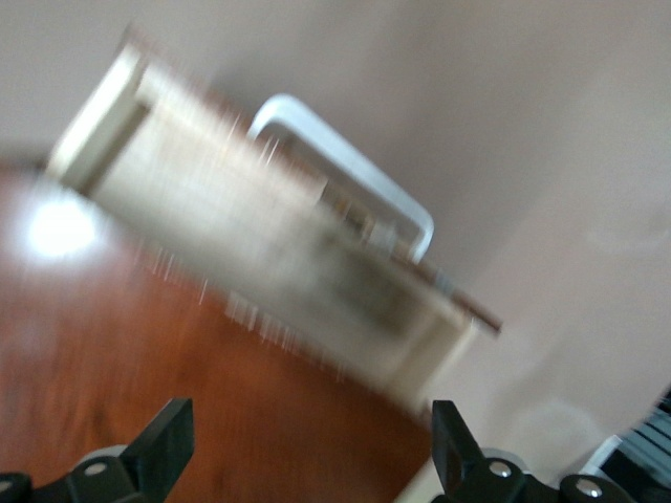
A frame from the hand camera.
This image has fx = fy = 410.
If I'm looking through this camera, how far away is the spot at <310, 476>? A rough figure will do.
12in.
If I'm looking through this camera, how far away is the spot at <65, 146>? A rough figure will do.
9in.
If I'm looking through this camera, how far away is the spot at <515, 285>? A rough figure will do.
22in.
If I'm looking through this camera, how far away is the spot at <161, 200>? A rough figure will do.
12in.
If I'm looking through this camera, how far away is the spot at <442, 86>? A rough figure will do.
18in.
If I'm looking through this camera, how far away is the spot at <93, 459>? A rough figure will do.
4in.
